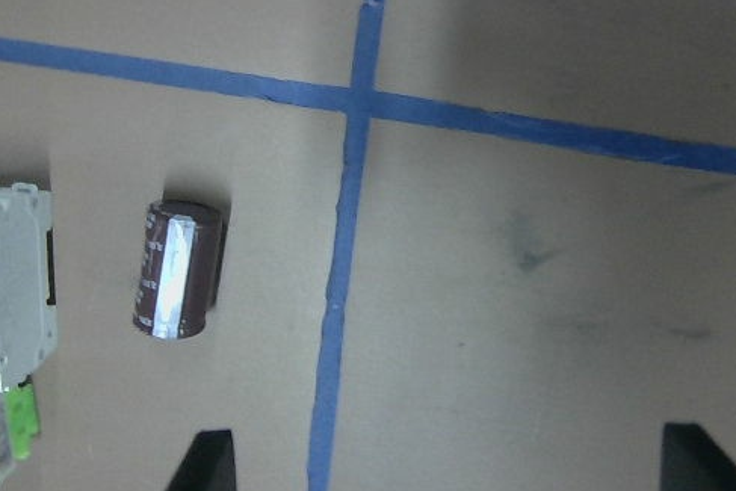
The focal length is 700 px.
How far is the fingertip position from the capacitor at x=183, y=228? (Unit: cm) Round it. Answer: 15
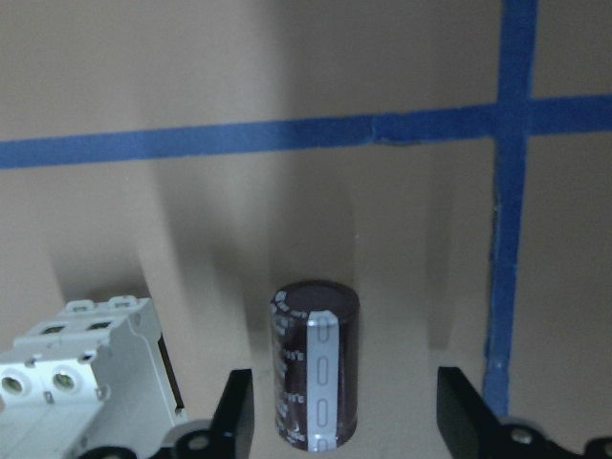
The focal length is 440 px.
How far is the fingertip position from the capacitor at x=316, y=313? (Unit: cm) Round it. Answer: 4
